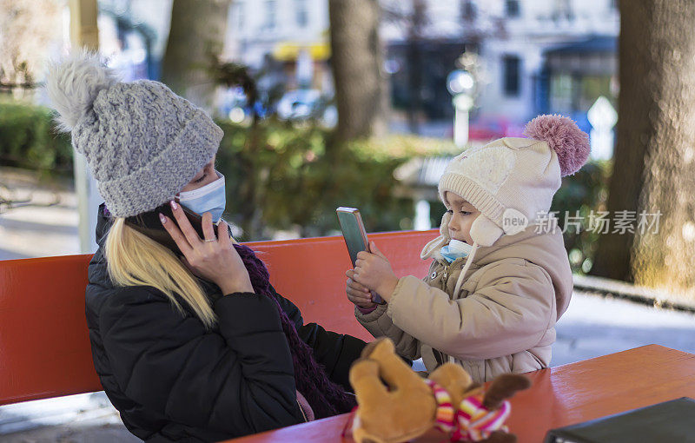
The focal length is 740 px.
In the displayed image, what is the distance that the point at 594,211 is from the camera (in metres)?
7.07

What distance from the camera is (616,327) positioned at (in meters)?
5.69

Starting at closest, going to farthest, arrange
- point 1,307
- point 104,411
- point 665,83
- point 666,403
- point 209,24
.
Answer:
point 666,403 < point 1,307 < point 104,411 < point 665,83 < point 209,24

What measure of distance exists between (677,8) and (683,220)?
171 cm

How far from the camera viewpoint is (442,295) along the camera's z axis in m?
1.96

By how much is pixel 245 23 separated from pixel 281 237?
35.4m

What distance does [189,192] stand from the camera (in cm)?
205

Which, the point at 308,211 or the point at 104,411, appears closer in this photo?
the point at 104,411

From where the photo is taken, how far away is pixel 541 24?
120 feet

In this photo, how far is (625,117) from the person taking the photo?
20.6 feet

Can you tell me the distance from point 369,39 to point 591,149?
8033mm

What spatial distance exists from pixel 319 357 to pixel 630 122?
15.1 ft

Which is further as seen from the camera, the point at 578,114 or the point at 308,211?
the point at 578,114

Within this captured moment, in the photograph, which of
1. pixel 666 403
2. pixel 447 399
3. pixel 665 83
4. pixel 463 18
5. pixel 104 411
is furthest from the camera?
pixel 463 18

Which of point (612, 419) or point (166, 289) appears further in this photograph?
point (166, 289)

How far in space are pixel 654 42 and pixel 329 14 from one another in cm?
504

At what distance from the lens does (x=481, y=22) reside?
25.7 metres

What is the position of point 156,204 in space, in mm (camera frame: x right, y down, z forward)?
(-509, -45, 1983)

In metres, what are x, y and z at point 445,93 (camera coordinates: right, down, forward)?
(4.15, -5.45, 31.61)

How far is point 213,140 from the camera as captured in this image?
6.78 feet

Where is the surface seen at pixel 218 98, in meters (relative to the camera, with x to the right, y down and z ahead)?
(-1.56, -1.49, 9.00)

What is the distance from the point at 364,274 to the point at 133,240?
0.64 m

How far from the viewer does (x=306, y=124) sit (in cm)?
736
